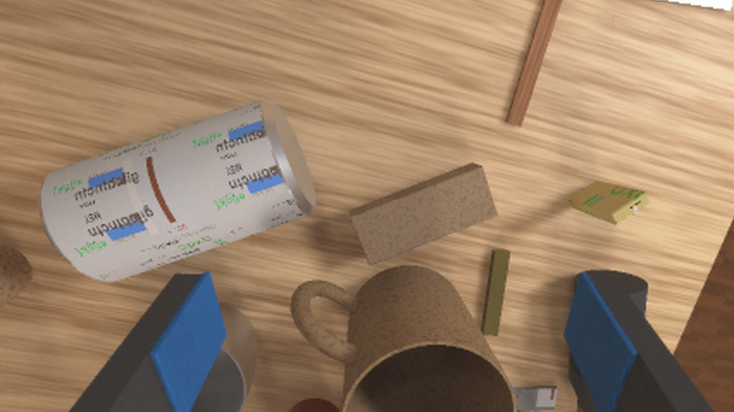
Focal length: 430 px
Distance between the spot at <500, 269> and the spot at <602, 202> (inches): 3.1
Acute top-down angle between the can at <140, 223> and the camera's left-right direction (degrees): 19
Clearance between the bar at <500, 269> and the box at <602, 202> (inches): 2.1
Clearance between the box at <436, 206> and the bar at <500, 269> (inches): 1.1
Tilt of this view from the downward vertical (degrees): 10
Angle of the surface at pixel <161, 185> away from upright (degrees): 76
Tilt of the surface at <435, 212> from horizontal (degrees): 0
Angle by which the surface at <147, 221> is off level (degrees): 10
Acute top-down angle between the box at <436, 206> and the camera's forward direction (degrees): 72
